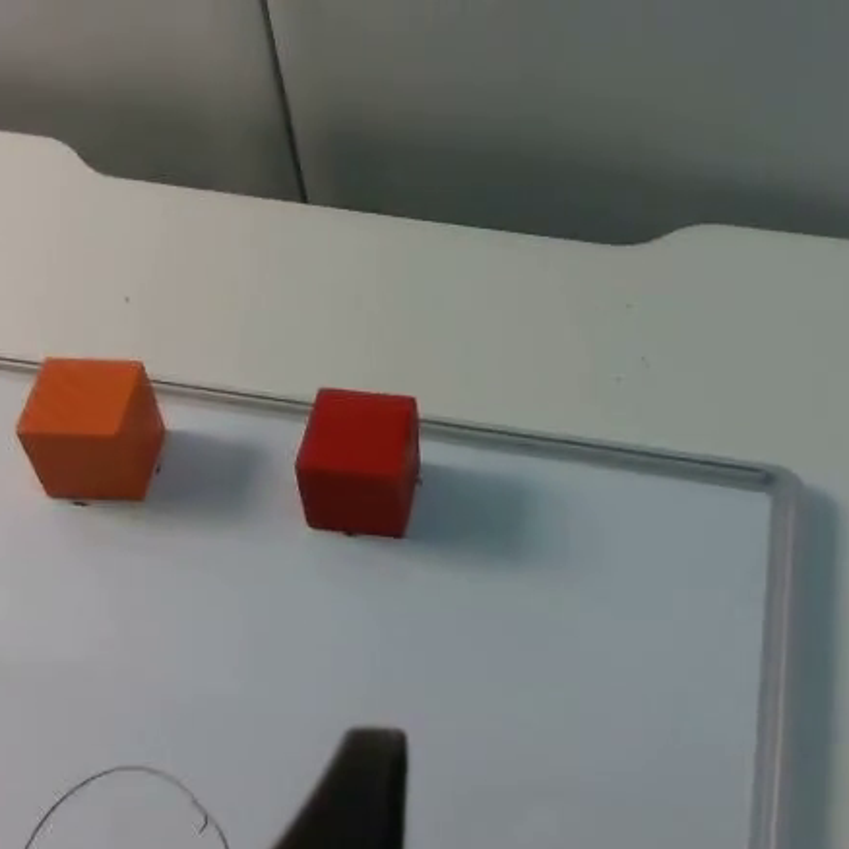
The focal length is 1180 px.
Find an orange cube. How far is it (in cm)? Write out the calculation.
Pixel: (90, 429)
Endpoints: (16, 428), (163, 433)
Apparent span = sqrt((163 - 16)^2 + (433 - 428)^2) = 147 px
Actual span ≈ 7.4 cm
Distance from the camera = focal length * actual span / apparent span = 1180 * 7.4 / 147 = 59.4 cm
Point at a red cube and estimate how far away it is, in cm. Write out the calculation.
Pixel: (361, 464)
Endpoints: (350, 533), (365, 393)
Apparent span = sqrt((365 - 350)^2 + (533 - 393)^2) = 141 px
Actual span ≈ 6.9 cm
Distance from the camera = focal length * actual span / apparent span = 1180 * 6.9 / 141 = 57.7 cm
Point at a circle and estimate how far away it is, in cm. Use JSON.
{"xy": [128, 846], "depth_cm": 49.1}
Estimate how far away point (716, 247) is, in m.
0.696
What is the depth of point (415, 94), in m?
0.724
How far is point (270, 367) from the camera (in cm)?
65.3
